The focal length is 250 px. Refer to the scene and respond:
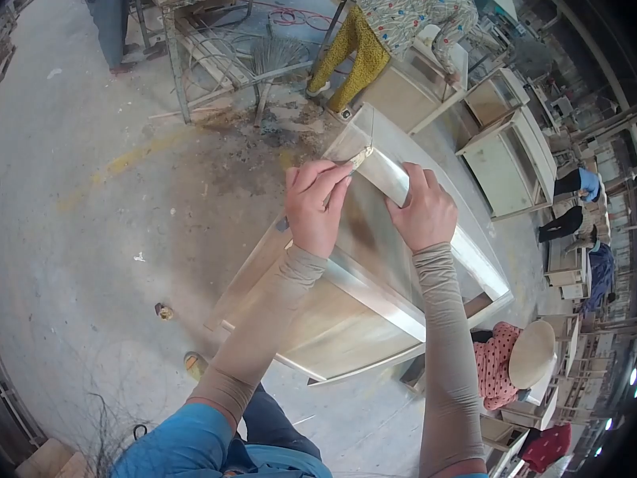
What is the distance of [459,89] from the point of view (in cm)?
103.8

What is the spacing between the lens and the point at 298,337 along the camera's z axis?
59.3 centimetres

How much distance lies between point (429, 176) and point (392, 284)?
255 millimetres

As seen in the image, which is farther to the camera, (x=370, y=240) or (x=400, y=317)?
(x=370, y=240)

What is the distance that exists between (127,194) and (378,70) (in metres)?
1.47

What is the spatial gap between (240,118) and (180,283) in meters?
0.98

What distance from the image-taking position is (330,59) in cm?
111.7

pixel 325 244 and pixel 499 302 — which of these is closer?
pixel 325 244

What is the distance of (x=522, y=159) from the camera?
4.939 feet

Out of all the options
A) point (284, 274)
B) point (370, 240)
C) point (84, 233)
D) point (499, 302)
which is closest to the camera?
point (284, 274)

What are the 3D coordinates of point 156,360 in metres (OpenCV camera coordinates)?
(-0.853, 0.666, 0.976)

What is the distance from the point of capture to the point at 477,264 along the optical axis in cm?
34.2

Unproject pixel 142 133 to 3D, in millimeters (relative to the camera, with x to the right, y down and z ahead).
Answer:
(-1013, -605, 1045)

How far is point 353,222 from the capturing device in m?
0.54

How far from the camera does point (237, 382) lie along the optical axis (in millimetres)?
269

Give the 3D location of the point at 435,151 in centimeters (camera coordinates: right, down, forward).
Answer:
(110.9, -80.0, 199.4)

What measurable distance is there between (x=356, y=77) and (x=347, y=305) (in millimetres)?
1163

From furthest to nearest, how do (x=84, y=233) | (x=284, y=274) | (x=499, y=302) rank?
(x=84, y=233) > (x=499, y=302) > (x=284, y=274)

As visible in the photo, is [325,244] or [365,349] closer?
[325,244]

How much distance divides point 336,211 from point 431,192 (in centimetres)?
12.6

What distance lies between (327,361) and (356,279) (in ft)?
1.18

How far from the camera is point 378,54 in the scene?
86.7 cm

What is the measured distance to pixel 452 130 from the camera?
1952 millimetres
